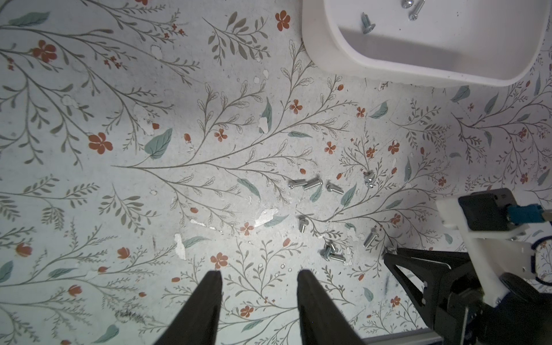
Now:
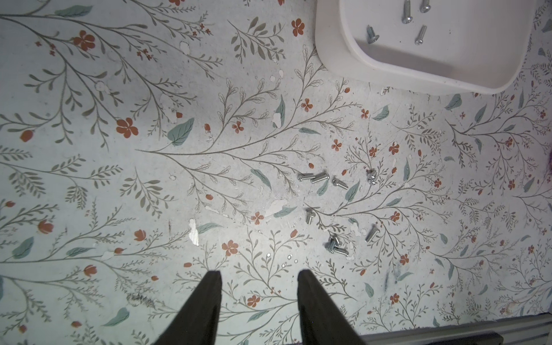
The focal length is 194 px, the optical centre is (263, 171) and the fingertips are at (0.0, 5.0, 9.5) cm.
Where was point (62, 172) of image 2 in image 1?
[36, 194]
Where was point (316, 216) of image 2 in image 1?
[310, 223]
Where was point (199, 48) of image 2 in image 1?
[173, 52]
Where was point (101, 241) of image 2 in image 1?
[83, 261]
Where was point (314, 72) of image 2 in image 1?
[303, 69]
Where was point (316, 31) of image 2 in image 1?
[303, 24]
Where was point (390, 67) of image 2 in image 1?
[385, 64]
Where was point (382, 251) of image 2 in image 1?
[381, 254]
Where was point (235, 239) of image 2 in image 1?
[224, 252]
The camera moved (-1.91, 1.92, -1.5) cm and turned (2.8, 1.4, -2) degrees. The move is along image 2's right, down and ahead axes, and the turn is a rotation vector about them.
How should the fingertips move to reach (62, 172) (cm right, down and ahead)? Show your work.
Same point in image 1: (36, 194)
Lens distortion: small
With the camera's turn undone = (36, 194) rotated by (-2.8, -1.4, 2) degrees = (22, 196)
Parallax in x = 22 − 62 = -40 px
Pixels from centre = 22 − 263 = -241 px
Depth = (focal length × move right − pixels from centre × move ahead) / parallax = (194 × (-1.91) − (-241) × (-1.5)) / (-40) = (-370.54 − 361.5) / (-40) = -732.04 / (-40) = 18.3 cm
Right of the camera = (x − centre x) × depth / focal length = (62 − 263) × 18.3 / 194 = -19.0 cm
Down from the camera = (y − centre y) × depth / focal length = (172 − 171) × 18.3 / 194 = 0.1 cm
From the fingertips = (right, down, depth) − fingertips = (-19.0, 0.1, 18.3) − (0.0, 5.0, 9.5) = (-19.0, -4.9, 8.8) cm
Would the fingertips close on that exact spot? no
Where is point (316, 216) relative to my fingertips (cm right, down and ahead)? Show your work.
Same point in image 1: (310, 223)
Lens distortion: small
With the camera's turn undone = (310, 223) rotated by (-2.8, -1.4, 2) degrees = (304, 235)
Parallax in y = 235 − 216 = 19 px
Pixels from centre = 235 − 171 = 64 px
Depth = (focal length × move down − pixels from centre × move ahead) / parallax = (194 × 1.92 − 64 × (-1.5)) / 19 = (372.48 − (-96)) / 19 = 468.48 / 19 = 24.7 cm
Right of the camera ≈ 6.8 cm
Down from the camera ≈ 5.3 cm
From the fingertips = (right, down, depth) − fingertips = (6.8, 5.3, 24.7) − (0.0, 5.0, 9.5) = (6.8, 0.3, 15.2) cm
Would the fingertips close on that exact spot? no
